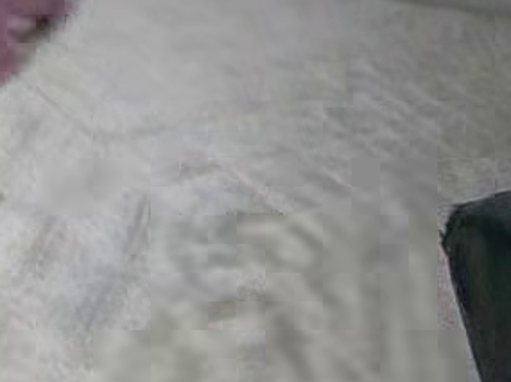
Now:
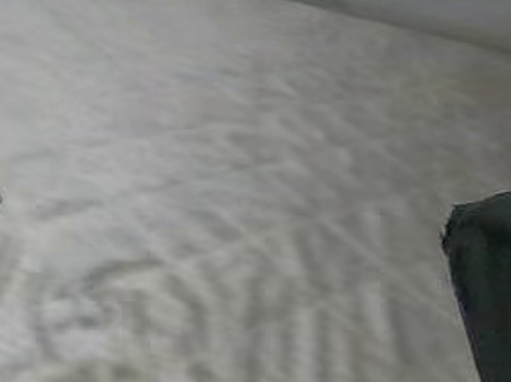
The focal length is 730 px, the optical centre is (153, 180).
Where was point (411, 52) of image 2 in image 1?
[486, 36]
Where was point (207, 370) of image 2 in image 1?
[336, 299]
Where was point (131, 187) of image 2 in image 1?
[244, 154]
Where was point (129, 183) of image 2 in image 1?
[242, 151]
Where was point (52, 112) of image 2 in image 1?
[163, 94]
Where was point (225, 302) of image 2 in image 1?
[335, 248]
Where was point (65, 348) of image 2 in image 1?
[210, 282]
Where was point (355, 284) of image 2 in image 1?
hidden
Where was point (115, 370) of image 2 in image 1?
[256, 298]
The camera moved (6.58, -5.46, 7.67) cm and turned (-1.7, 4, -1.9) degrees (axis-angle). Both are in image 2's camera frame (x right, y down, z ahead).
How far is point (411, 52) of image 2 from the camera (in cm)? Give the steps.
Match in image 1: (486, 36)
Lens distortion: small
Corrected for the turn = (486, 36) rotated by (1.7, -4, 1.9) degrees = (433, 28)
Shift in y = 28 - 52 = -24 px
Pixels from centre = 28 - 180 = -152 px
Depth = (focal length · move down - pixels from centre · move ahead) / shift = (730 · (-5.46) - (-152) · 7.67) / (-24) = (-3985.8 - (-1165.84)) / (-24) = -2819.96 / (-24) = 117.5 cm
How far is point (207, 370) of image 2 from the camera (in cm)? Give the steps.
Match in image 1: (336, 299)
Lens distortion: small
Corrected for the turn = (336, 299) rotated by (1.7, -4, 1.9) degrees = (278, 280)
Shift in y = 280 - 370 = -90 px
Pixels from centre = 280 - 180 = 100 px
Depth = (focal length · move down - pixels from centre · move ahead) / shift = (730 · (-5.46) - 100 · 7.67) / (-90) = (-3985.8 - 767) / (-90) = -4752.8 / (-90) = 52.8 cm
